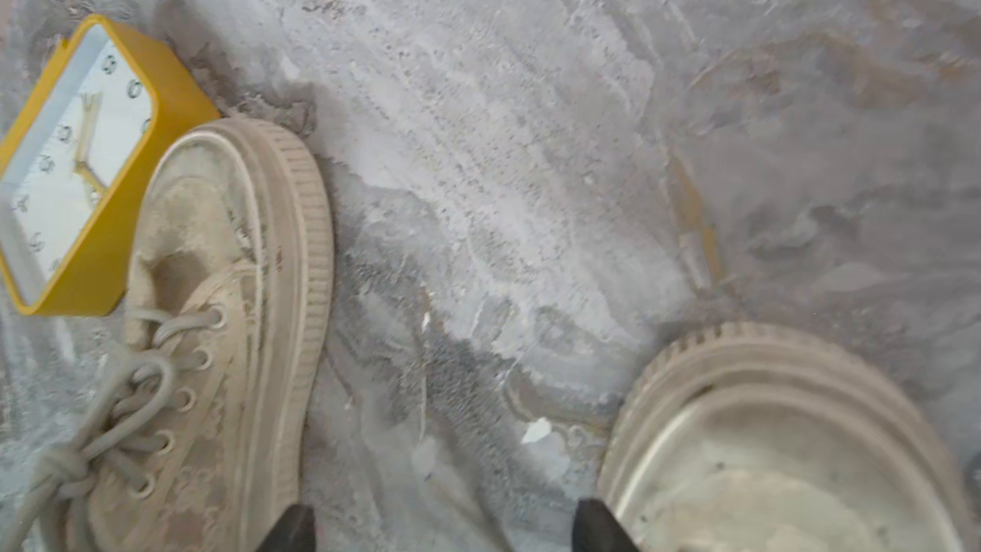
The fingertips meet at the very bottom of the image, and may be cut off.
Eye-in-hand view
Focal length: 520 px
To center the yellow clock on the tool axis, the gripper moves 7.2 inches left and 0.9 inches up.
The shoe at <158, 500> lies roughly 5.8 inches from the fingertips.
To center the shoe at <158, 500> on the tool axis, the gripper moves 4.2 inches left and 3.0 inches down.
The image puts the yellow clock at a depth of 11.2 inches.
